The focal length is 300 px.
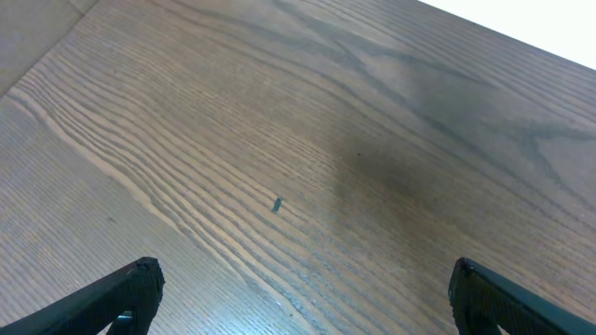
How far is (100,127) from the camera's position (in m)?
0.336

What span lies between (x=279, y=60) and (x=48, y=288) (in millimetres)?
325

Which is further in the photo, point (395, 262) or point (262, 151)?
point (262, 151)

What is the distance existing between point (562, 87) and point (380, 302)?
0.277 metres

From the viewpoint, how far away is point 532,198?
10.53 inches

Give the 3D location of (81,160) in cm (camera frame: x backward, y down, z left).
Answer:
(-32.5, -0.8, 23.7)

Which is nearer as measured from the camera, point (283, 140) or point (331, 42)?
point (283, 140)

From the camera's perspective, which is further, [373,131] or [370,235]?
[373,131]

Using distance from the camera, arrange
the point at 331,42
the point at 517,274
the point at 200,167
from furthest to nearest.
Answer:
the point at 331,42
the point at 200,167
the point at 517,274

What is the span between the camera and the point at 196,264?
27.8 cm

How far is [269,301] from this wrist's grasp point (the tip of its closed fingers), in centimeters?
18.8

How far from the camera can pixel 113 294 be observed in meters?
0.074

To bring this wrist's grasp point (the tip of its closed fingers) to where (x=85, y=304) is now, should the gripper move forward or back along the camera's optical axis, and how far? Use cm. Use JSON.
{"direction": "back", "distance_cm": 3.0}

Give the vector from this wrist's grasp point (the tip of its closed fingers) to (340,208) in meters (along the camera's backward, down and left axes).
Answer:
(-0.186, 0.004, -0.038)

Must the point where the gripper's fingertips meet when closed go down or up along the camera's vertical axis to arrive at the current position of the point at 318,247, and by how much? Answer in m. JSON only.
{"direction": "down", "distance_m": 0.037}

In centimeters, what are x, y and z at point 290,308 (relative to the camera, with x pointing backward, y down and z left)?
(-25.9, 12.0, 0.9)

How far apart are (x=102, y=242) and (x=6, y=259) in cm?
10.0

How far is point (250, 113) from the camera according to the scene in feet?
1.059

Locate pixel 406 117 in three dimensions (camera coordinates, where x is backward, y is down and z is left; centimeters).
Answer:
(-30.4, -5.1, -10.7)

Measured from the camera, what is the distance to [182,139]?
321 millimetres

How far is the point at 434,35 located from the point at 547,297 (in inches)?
10.69

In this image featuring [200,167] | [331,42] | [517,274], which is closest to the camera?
[517,274]

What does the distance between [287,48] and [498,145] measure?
0.241 m

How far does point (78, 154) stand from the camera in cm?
32.8

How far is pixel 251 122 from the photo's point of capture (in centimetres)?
31.9

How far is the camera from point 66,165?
0.325 m

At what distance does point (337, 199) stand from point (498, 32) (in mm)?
256
